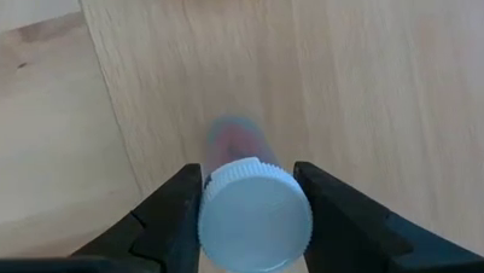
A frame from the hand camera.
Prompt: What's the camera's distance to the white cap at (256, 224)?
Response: 8.4 cm

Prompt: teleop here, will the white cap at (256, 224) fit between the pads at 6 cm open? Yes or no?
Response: yes

